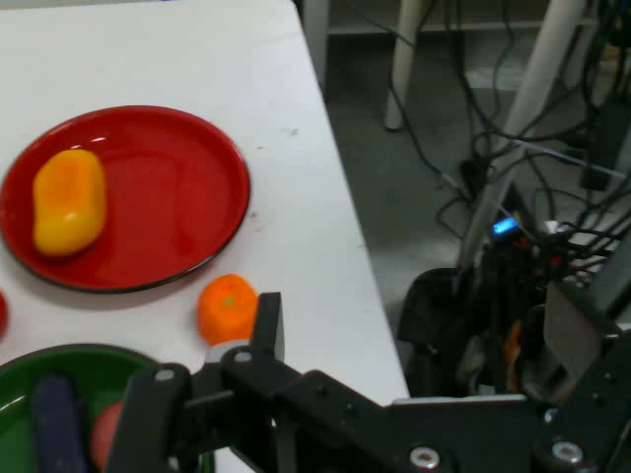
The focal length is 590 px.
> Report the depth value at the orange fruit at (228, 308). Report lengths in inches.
19.9in.
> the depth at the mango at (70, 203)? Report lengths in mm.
558mm.
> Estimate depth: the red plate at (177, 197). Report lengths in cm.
63.4cm.
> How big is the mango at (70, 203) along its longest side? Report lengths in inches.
4.2in.
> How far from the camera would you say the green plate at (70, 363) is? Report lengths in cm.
49.3cm.
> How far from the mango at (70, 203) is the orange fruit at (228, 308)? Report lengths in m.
0.187m.
